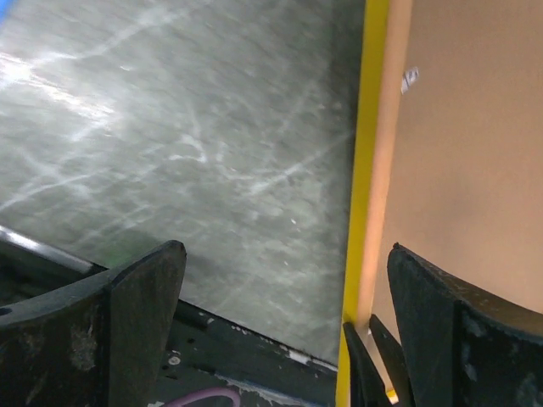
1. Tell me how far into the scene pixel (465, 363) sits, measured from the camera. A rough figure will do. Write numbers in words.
eight centimetres
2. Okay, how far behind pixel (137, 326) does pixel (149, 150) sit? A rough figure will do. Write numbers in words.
fifteen centimetres
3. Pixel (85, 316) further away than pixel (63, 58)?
no
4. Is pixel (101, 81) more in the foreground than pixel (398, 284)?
no
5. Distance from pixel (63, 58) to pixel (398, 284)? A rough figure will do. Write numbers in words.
twenty-two centimetres
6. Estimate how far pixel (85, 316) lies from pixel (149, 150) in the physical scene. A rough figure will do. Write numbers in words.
nineteen centimetres
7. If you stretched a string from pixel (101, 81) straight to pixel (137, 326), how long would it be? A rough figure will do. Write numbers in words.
eighteen centimetres
